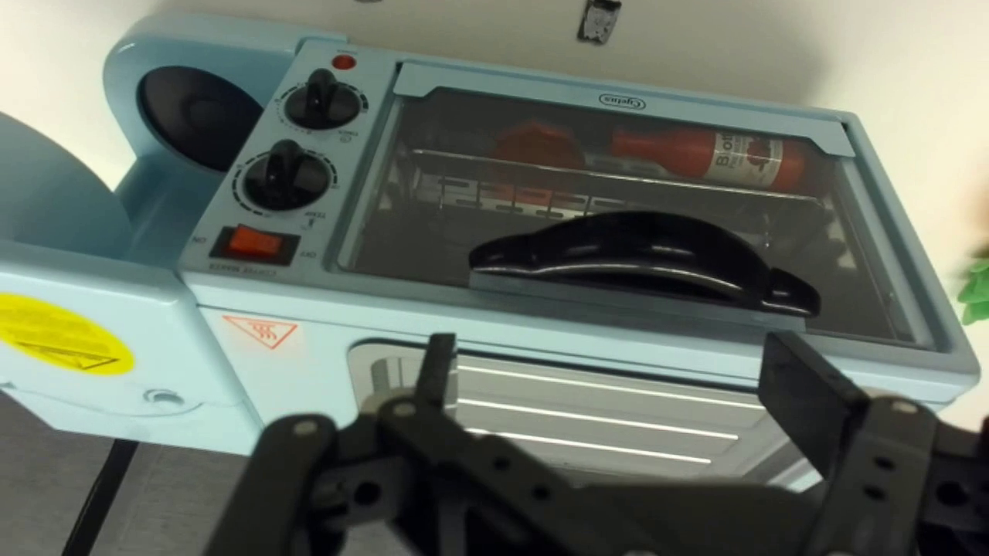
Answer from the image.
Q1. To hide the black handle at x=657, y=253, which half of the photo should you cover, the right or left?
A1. right

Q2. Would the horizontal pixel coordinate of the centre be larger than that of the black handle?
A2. no

